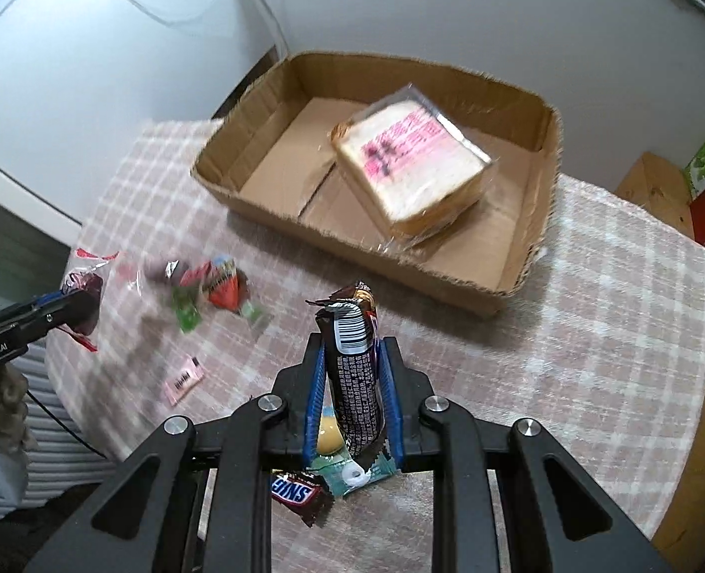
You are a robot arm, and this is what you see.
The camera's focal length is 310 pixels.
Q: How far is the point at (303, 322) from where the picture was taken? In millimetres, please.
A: 227 millimetres
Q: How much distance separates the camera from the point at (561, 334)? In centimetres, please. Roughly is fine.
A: 18 centimetres
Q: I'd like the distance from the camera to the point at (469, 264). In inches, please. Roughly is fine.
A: 8 inches
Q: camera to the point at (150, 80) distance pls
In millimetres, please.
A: 370 millimetres
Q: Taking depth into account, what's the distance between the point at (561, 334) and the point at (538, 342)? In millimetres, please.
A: 20 millimetres
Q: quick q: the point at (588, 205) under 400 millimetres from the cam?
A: yes
